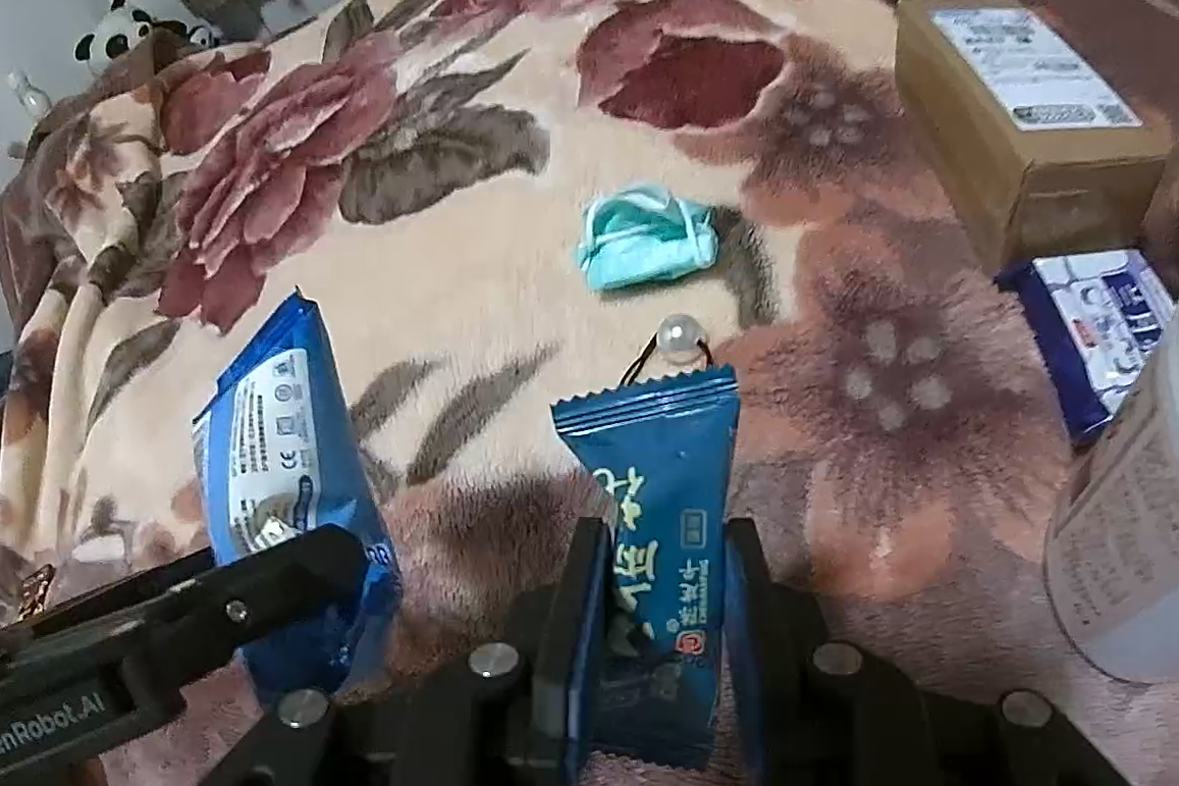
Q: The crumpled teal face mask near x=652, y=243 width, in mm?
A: It's about 73 mm across.
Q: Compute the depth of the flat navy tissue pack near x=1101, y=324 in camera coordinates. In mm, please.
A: The flat navy tissue pack near x=1101, y=324 sits about 227 mm away.
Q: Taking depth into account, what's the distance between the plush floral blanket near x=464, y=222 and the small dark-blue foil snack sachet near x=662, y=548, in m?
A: I get 0.38 m.
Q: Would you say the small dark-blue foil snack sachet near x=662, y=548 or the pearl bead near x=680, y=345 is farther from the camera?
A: I'd go with the pearl bead.
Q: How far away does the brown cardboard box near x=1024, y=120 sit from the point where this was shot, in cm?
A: The brown cardboard box near x=1024, y=120 sits about 23 cm away.
